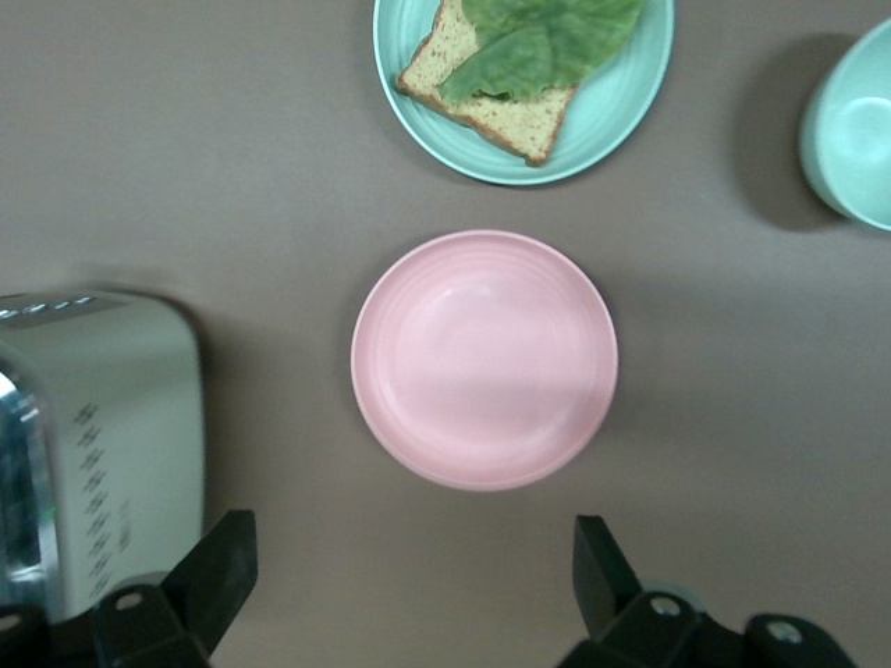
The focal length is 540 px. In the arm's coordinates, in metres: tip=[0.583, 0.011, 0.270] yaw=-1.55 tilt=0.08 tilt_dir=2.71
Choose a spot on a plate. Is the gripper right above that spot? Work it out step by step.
Plate: at (483, 361)
Going straight down, the gripper lands at: (448, 364)
Offset right in the picture ≈ 0.027 m
Offset up in the picture ≈ 0.002 m
Picture right, in the arm's axes = (cos(yaw), sin(yaw)) = (cos(-1.55), sin(-1.55)) = (0.021, -1.000)
Picture up, in the arm's axes = (-sin(yaw), cos(yaw)) = (1.000, 0.021)
Move = offset right × picture right + offset up × picture up = 0.027 × (0.021, -1.000) + 0.002 × (1.000, 0.021) = (0.003, -0.027) m
Goal = tip + move = (0.583, 0.011) + (0.003, -0.027) = (0.586, -0.016) m
Distance to move = √(0.003² + (-0.027)²) = 0.027 m
Lined up (within 0.02 m)? 0.027 ≥ 0.02, so no
